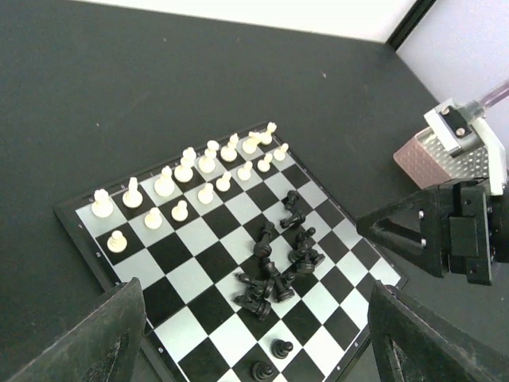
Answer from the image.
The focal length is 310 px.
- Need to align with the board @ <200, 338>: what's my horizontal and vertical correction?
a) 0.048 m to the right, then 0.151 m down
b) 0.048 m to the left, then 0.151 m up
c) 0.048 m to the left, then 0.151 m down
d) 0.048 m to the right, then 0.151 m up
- c) 0.048 m to the left, then 0.151 m down
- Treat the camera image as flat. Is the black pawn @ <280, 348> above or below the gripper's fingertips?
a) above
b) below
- b) below
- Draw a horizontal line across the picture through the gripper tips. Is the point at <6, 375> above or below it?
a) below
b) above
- a) below
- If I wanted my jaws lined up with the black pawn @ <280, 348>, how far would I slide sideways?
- 0.004 m to the right
